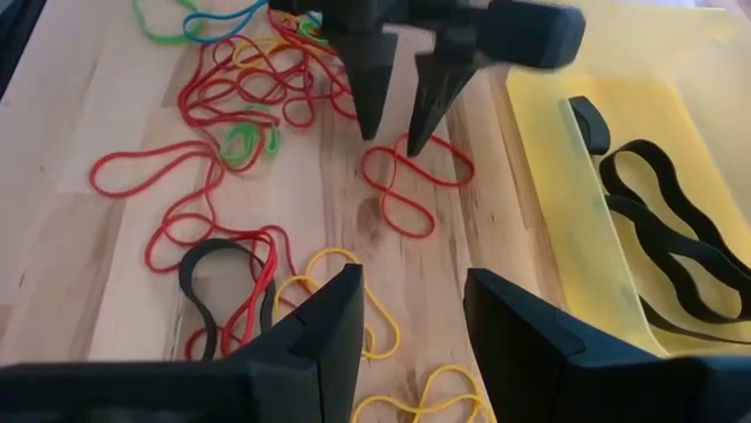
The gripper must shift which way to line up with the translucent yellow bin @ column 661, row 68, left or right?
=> Right
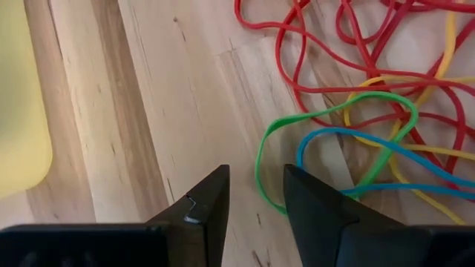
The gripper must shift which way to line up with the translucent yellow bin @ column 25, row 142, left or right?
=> Left
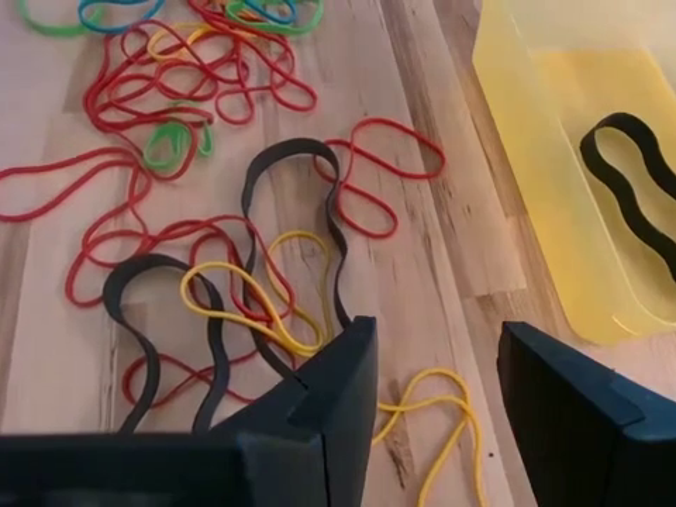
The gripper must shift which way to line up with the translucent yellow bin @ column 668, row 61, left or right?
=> Right
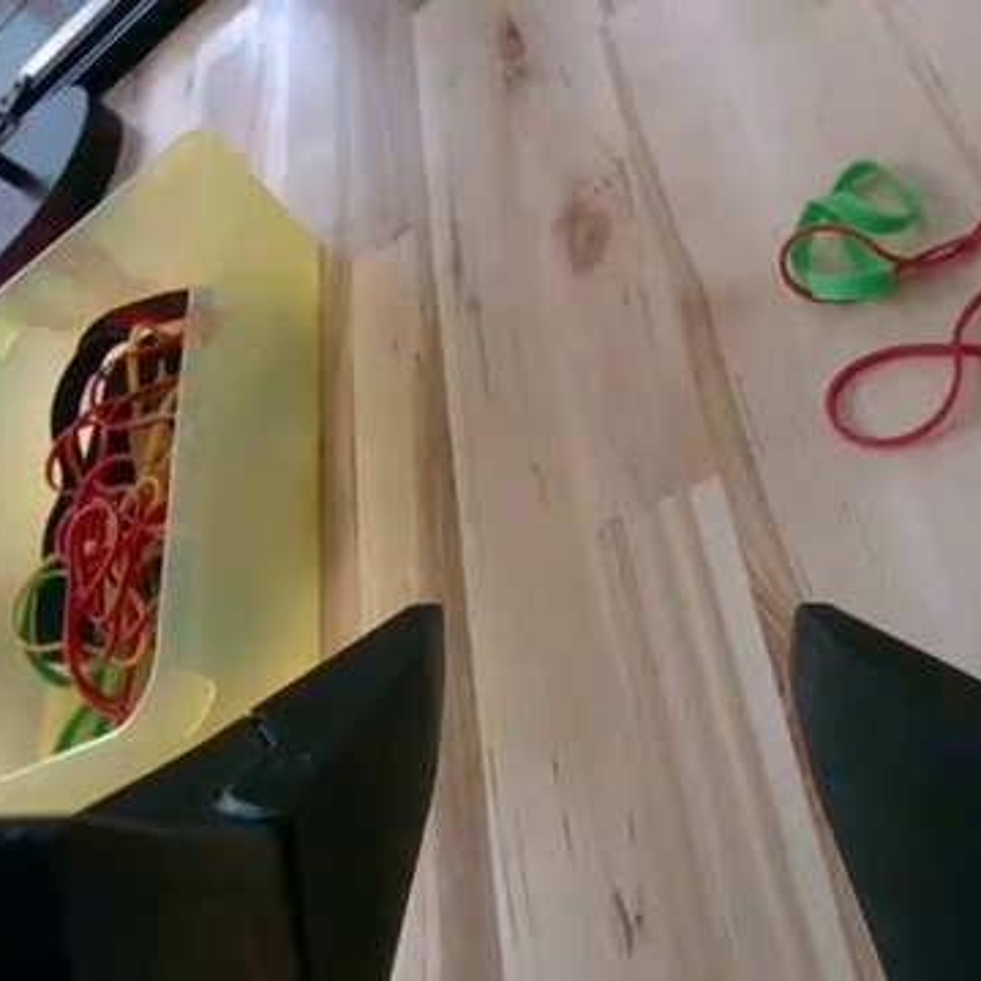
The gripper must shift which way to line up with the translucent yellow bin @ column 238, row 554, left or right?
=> Left
